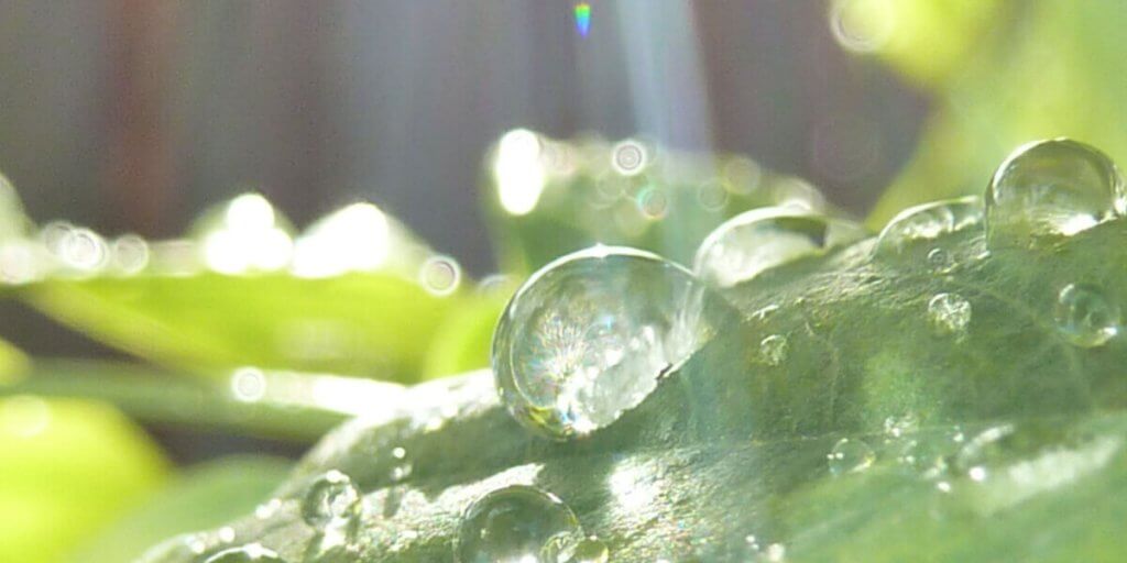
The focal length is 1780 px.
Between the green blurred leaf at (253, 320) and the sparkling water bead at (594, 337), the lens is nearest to the sparkling water bead.
